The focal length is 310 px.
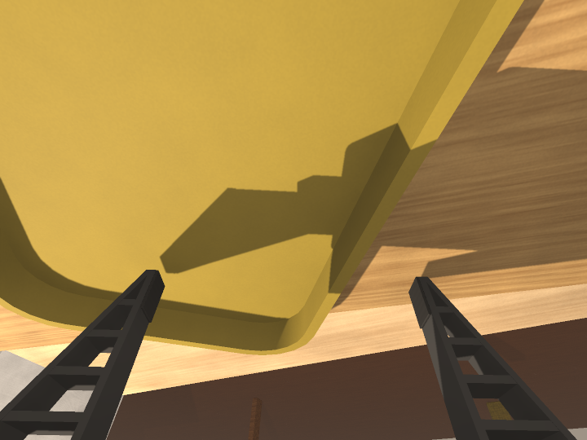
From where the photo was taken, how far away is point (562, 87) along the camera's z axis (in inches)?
3.37

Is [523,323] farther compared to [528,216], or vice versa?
[523,323]

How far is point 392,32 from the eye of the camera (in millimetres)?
75

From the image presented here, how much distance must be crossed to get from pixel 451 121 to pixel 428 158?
1.3 centimetres

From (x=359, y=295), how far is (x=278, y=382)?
8.993ft

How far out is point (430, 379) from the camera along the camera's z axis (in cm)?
243.2

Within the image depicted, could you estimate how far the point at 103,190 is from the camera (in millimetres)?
110

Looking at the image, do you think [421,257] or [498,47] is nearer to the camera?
[498,47]

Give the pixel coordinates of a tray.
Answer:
(218, 151)

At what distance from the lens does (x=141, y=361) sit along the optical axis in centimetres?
21.7

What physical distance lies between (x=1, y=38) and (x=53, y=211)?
6.0 cm

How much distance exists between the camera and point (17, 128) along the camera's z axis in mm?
95

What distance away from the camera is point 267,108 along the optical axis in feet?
0.291

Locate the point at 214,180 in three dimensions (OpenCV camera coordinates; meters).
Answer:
(-0.027, -0.013, 0.106)

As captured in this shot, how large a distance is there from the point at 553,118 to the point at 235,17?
0.094m

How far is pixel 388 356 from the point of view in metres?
2.189

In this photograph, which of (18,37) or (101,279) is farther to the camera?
(101,279)

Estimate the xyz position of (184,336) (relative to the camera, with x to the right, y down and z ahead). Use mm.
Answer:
(-54, 58, 154)
